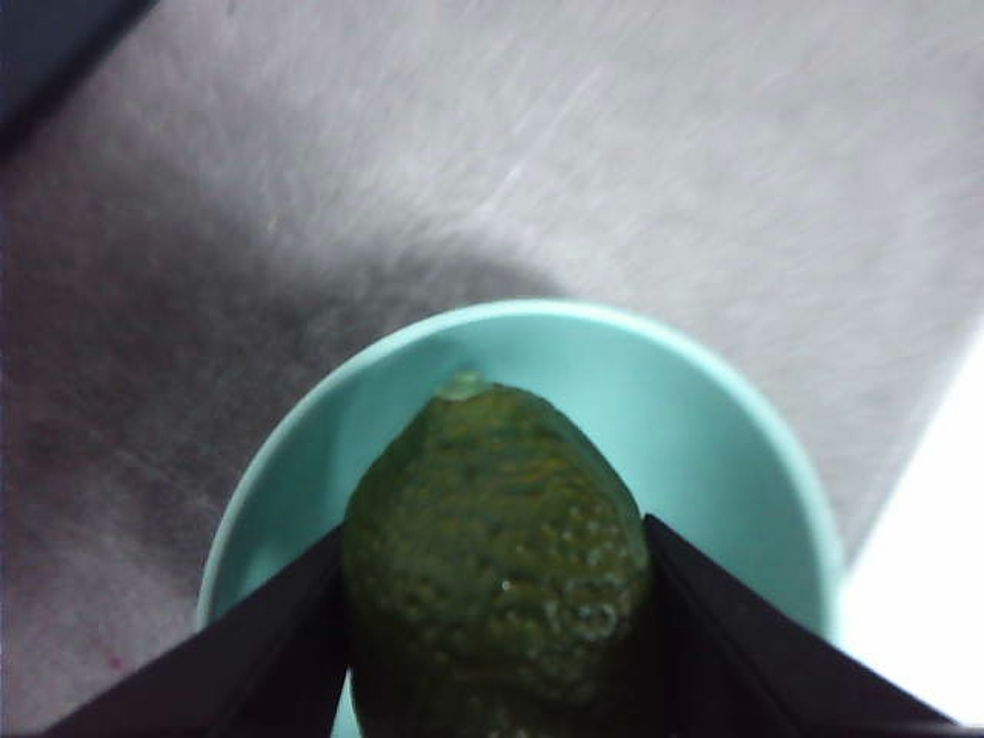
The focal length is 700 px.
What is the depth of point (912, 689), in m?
0.21
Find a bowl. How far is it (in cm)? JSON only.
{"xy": [709, 460], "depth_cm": 16.0}
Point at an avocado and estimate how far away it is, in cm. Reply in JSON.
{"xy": [497, 572], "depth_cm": 8.3}
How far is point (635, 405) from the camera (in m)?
0.17
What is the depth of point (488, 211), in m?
0.19
